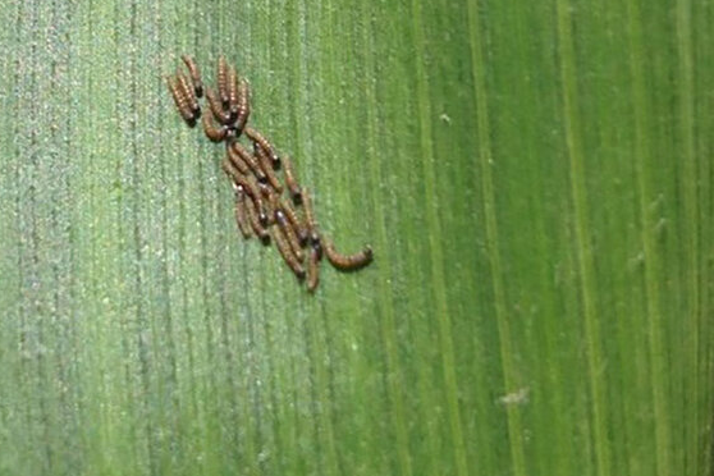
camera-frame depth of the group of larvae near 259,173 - 3.6 inches.
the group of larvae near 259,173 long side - 0.6 inches.
